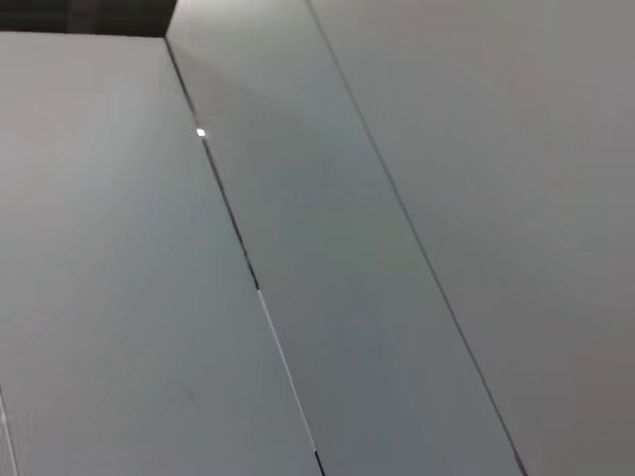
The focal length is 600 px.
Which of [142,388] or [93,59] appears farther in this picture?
[93,59]

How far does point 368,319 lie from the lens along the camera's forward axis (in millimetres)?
853

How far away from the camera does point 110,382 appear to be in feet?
2.80

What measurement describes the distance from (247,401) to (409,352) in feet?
0.94

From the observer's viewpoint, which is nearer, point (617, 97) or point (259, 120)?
point (617, 97)

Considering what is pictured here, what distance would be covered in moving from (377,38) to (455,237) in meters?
0.26

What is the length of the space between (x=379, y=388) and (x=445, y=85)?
0.43 m

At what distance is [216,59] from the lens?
1.06 m

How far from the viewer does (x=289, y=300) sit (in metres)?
0.99

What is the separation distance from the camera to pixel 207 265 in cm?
100.7

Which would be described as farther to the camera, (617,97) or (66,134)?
(66,134)

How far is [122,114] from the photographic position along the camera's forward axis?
3.491ft

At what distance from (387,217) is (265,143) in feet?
0.97

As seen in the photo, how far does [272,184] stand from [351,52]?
0.917 ft

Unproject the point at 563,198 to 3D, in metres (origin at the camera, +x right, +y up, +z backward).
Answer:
(0.223, 0.038, -0.566)

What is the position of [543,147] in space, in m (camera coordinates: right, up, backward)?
(0.208, 0.088, -0.575)

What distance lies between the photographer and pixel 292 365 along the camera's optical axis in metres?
1.00

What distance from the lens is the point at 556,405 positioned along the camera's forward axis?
24.07 inches

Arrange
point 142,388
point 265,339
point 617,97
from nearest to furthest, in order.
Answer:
point 617,97
point 142,388
point 265,339

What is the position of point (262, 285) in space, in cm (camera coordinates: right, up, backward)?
(-10.7, -7.9, -103.5)

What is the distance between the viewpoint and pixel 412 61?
2.287 ft

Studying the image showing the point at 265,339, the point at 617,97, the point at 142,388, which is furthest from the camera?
the point at 265,339

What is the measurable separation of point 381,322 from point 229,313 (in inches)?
11.07
